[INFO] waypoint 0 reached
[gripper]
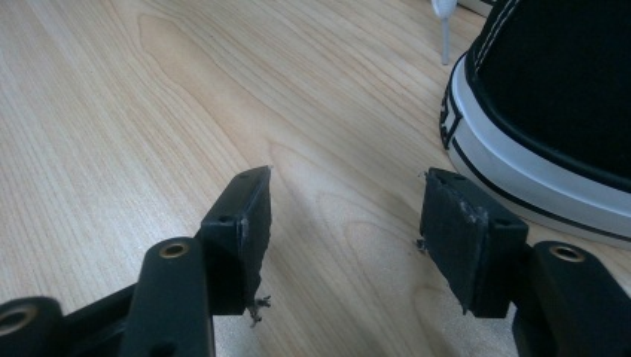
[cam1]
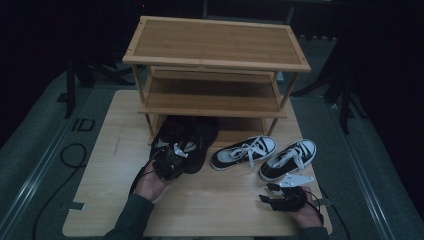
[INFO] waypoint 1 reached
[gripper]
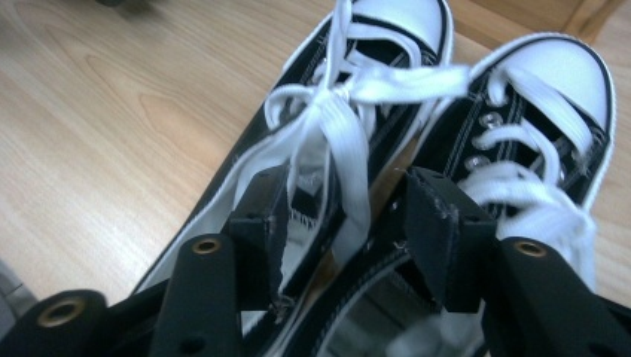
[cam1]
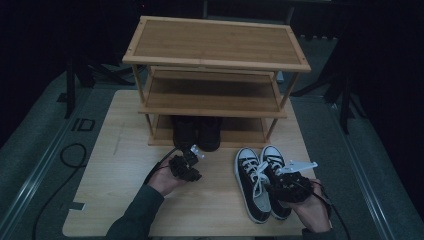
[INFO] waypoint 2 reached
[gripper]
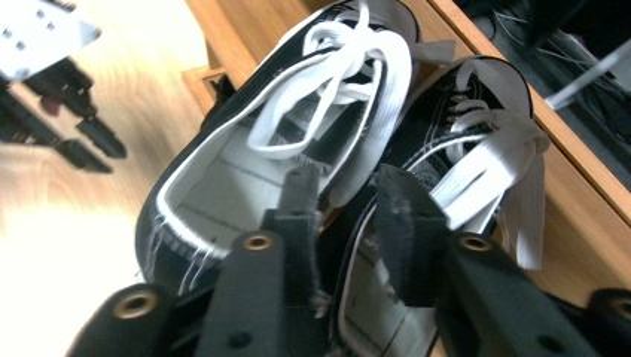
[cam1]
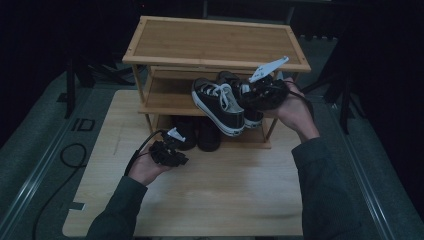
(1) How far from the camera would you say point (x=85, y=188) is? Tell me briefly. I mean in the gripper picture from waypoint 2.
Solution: About 0.353 m from the camera.
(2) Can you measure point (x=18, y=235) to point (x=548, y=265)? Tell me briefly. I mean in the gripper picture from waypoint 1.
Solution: Roughly 0.259 m in a straight line.
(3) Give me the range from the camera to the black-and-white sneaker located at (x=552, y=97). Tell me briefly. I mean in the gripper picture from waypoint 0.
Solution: 0.075 m or so.
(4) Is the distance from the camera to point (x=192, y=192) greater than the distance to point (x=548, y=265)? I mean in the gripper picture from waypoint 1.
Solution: Yes
